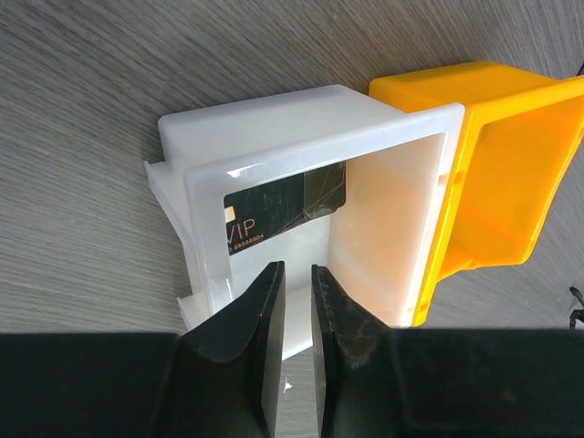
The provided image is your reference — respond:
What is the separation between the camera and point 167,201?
0.16m

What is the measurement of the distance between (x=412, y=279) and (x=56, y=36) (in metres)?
0.20

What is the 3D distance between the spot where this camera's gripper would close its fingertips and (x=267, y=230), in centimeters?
6.9

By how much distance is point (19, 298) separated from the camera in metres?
0.19

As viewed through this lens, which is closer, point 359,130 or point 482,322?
point 359,130

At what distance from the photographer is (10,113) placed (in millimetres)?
151

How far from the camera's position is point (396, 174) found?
195 millimetres

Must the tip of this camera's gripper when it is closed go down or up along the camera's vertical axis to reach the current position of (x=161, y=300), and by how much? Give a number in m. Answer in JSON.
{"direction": "down", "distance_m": 0.029}

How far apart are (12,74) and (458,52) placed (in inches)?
9.59

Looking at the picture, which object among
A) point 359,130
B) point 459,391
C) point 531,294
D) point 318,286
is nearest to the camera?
point 459,391

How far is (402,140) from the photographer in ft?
0.51

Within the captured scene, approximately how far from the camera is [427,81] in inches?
8.60

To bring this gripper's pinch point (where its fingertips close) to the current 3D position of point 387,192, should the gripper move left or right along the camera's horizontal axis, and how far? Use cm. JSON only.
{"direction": "right", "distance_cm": 4.9}

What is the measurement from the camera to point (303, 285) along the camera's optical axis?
290mm

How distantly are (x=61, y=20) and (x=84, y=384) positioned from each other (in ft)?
0.51

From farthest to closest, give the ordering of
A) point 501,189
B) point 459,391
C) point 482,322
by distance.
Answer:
point 482,322 → point 501,189 → point 459,391

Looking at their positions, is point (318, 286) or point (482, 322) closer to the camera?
point (318, 286)

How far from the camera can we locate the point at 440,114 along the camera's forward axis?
15.7cm

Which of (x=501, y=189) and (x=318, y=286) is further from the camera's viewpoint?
(x=501, y=189)

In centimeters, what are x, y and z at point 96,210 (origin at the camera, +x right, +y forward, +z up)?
(-9.2, 18.6, 0.4)

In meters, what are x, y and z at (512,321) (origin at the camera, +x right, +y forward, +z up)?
(0.354, 0.618, -0.165)

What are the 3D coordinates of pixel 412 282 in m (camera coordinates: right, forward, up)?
(0.067, 0.217, -0.035)

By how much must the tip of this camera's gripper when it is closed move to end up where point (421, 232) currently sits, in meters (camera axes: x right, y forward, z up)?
(0.064, 0.047, 0.012)

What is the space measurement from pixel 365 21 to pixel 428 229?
0.11m

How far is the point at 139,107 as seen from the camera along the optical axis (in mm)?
173

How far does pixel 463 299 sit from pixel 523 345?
0.48m

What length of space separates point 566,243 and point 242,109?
1.877 feet
